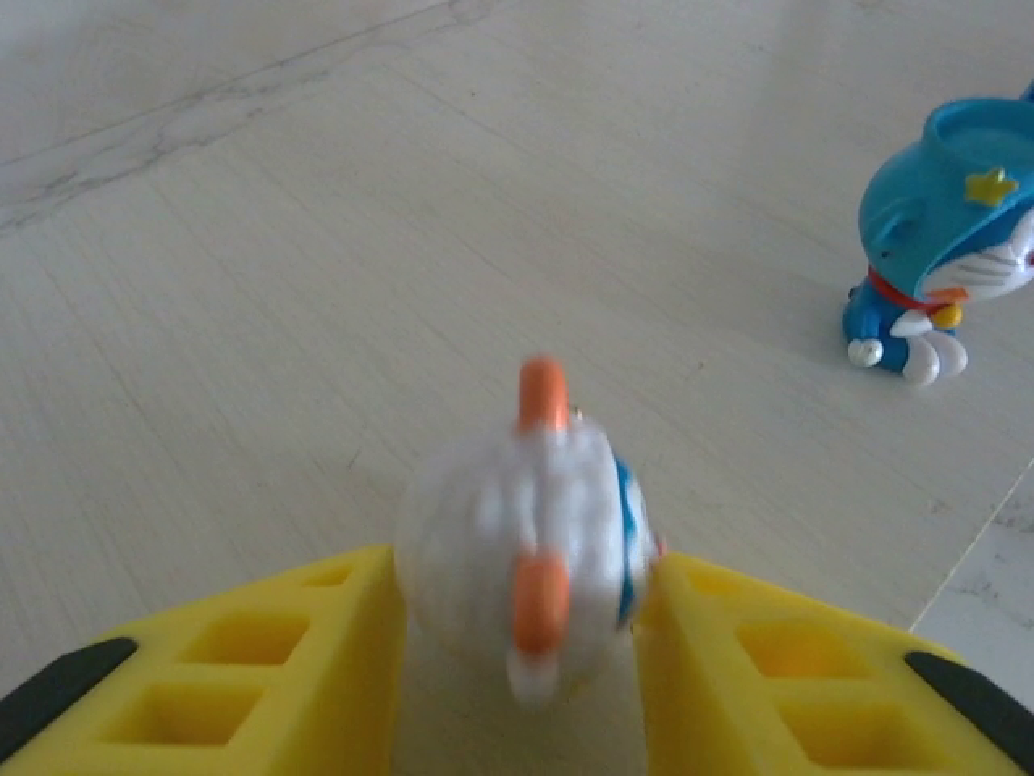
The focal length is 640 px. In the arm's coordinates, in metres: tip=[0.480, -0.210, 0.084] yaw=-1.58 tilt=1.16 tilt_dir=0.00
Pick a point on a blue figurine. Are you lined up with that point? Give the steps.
Blue figurine: pixel (944, 243)
Where the gripper would land if lowered straight down: (521, 582)
Offset right in the image ~ 0.066 m
Offset up in the image ~ 0.043 m
Image right, in the arm's axes = (cos(yaw), sin(yaw)) = (cos(-1.58), sin(-1.58)) = (-0.009, -1.000)
Image up, in the arm's axes = (-sin(yaw), cos(yaw)) = (1.000, -0.009)
Move = offset right * image right + offset up * image up = 0.066 * (-0.009, -1.000) + 0.043 * (1.000, -0.009) = (0.042, -0.066) m
New position = tip + move = (0.480, -0.210) + (0.042, -0.066) = (0.522, -0.276) m
Length of the move = sqrt(0.042**2 + (-0.066)**2) = 0.078 m
Lined up (within 0.02 m)? 0.078 >= 0.02, so no
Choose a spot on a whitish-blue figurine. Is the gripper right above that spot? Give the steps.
Whitish-blue figurine: pixel (519, 548)
Where the gripper would land if lowered straight down: (521, 582)
Offset right in the image ~ 0.000 m
Offset up in the image ~ -0.007 m, ignoring height (the point only appears above the landing spot because of the viewpoint)
Image right, in the arm's axes = (cos(yaw), sin(yaw)) = (cos(-1.58), sin(-1.58)) = (-0.009, -1.000)
Image up, in the arm's axes = (-sin(yaw), cos(yaw)) = (1.000, -0.009)
Move = offset right * image right + offset up * image up = 0.000 * (-0.009, -1.000) + (-0.007) * (1.000, -0.009) = (-0.007, 0.000) m
New position = tip + move = (0.480, -0.210) + (-0.007, 0.000) = (0.473, -0.210) m
Length of the move = sqrt((-0.007)**2 + 0.000**2) = 0.007 m
Lined up (within 0.02 m)? 0.007 < 0.02, so yes
